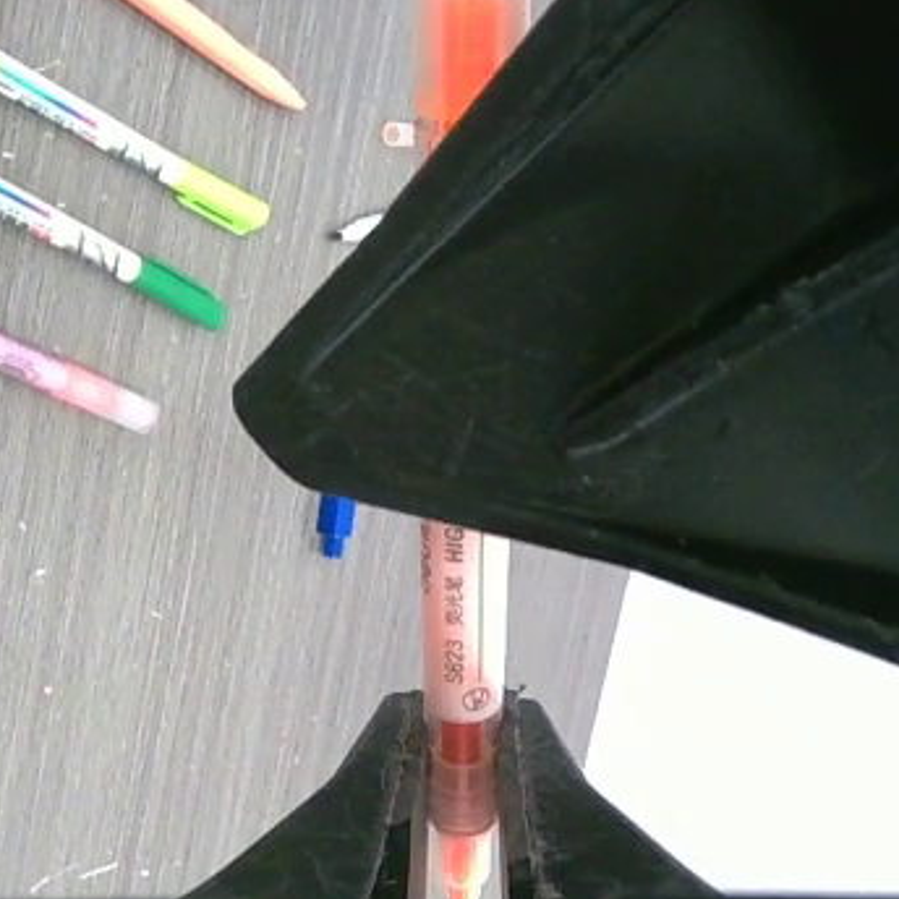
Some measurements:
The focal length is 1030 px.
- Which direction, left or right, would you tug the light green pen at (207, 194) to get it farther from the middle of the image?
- Left.
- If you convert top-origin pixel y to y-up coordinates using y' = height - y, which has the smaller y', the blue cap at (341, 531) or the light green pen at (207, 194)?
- The blue cap.
